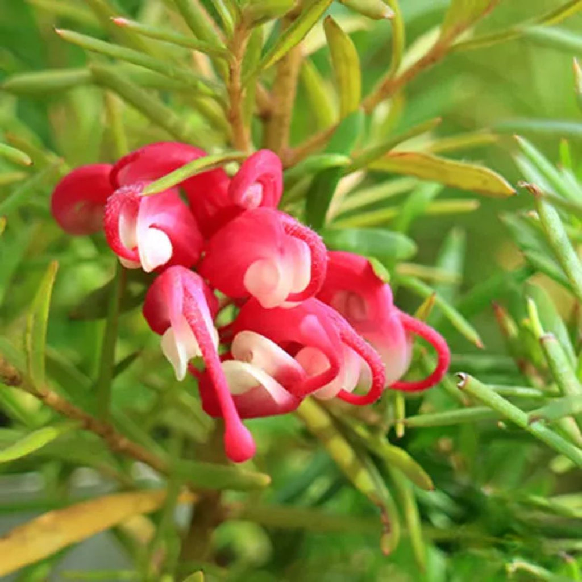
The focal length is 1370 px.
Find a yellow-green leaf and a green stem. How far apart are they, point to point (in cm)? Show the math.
Yellow-green leaf: at (445, 173), depth ~ 14.3 cm
Green stem: at (110, 345), depth ~ 13.8 cm
Difference across the image ~ 3.9 cm
Depth difference = 14.3 - 13.8 = 0.5 cm
Total distance = sqrt(difference across the image**2 + depth difference**2) = sqrt(3.9**2 + 0.5**2) = 3.9 cm
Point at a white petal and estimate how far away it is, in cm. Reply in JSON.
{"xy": [262, 353], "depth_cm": 12.5}
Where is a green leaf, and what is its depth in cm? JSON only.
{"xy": [140, 59], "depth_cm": 12.8}
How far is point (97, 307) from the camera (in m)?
0.143
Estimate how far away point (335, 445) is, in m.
0.149
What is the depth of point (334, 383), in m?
0.126
